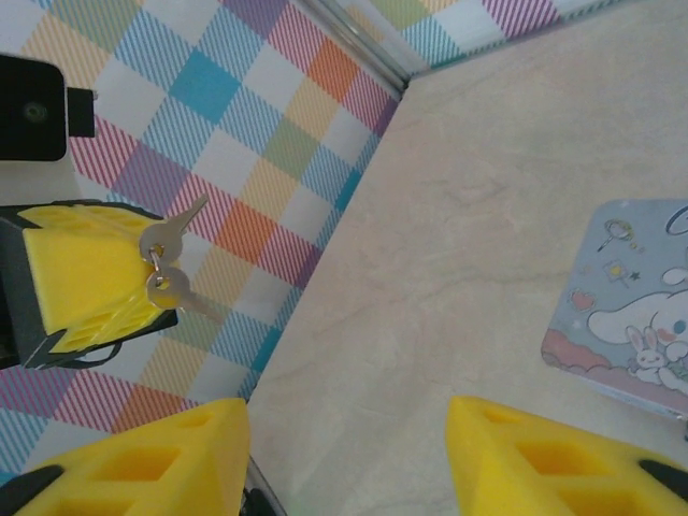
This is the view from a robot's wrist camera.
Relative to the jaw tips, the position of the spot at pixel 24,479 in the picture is lower.
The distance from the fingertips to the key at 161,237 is 9 centimeters.
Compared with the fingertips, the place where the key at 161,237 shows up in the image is higher.
